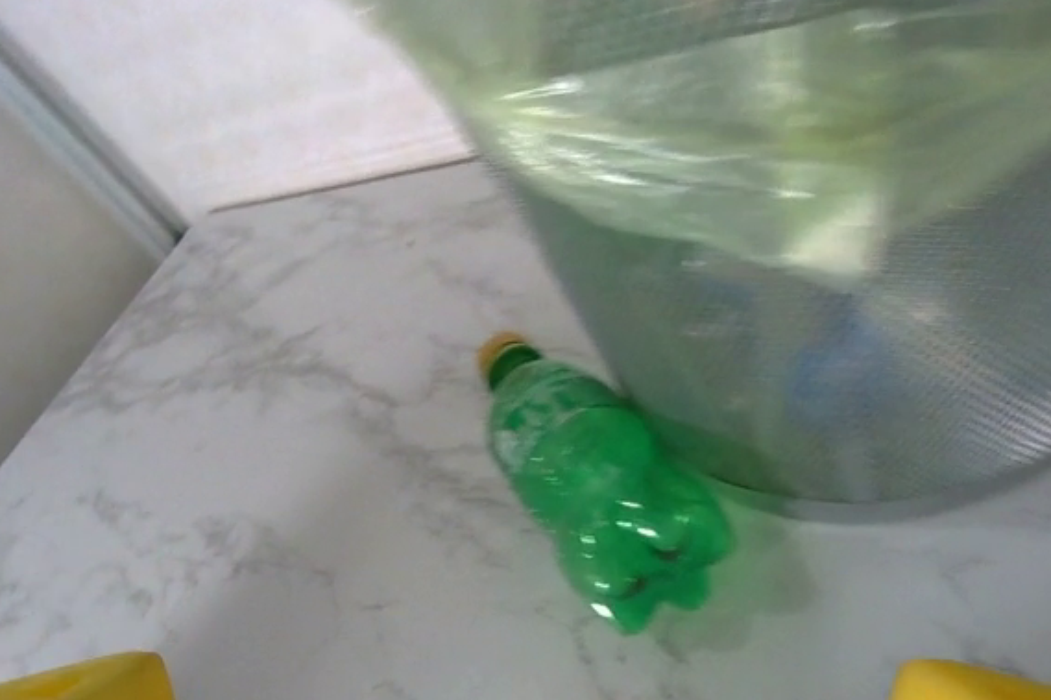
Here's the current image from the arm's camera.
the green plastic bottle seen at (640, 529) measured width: 5.6 centimetres
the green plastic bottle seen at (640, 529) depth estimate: 24.8 centimetres
